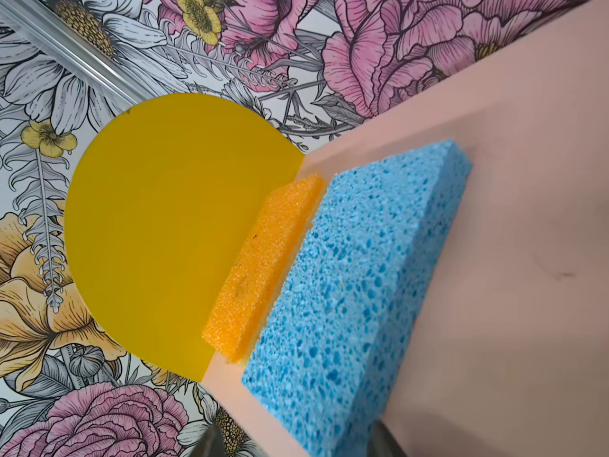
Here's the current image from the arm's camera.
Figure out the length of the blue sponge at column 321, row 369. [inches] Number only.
4.6
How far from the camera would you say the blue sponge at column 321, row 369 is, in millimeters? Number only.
120
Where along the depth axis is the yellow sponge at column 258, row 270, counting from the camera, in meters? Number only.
0.198
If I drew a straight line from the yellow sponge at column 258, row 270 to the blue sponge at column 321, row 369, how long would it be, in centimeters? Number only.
9.1
